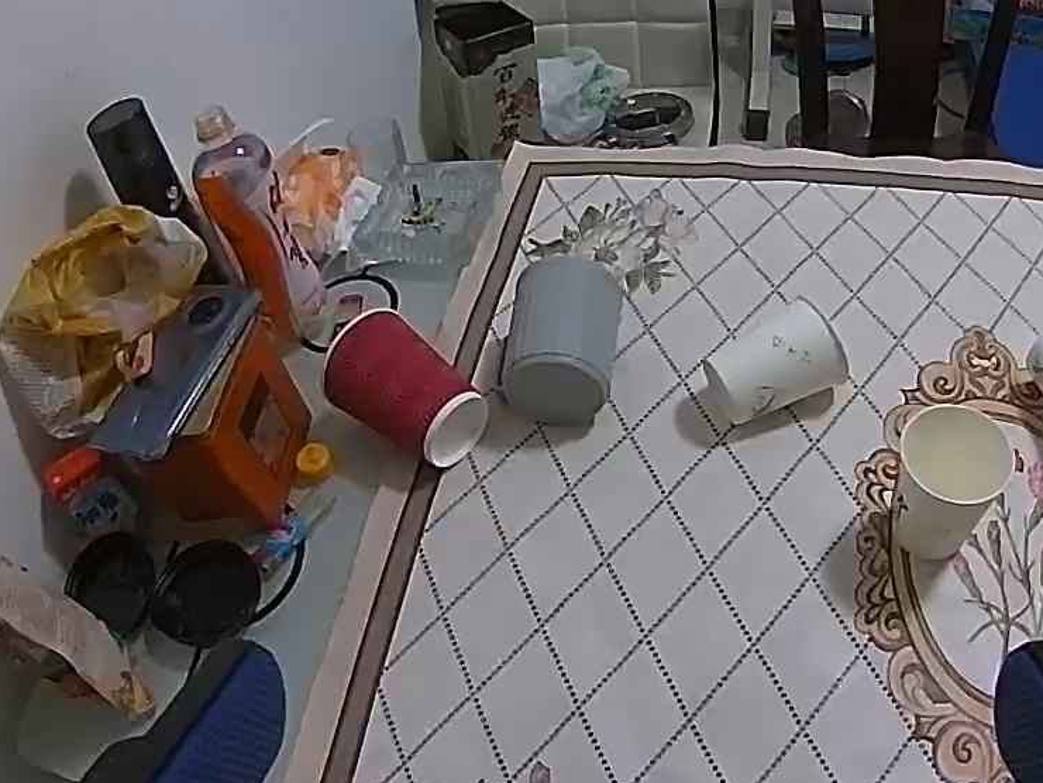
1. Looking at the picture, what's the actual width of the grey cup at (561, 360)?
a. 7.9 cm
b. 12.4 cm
a
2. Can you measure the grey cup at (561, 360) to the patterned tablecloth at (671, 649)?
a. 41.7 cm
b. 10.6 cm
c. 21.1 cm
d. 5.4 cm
c
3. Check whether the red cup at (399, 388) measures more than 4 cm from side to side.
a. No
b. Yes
b
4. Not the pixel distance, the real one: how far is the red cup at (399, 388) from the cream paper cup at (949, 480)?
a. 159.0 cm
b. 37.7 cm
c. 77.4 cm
b
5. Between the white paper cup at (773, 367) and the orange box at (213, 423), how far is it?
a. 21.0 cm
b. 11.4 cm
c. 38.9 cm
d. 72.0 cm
c
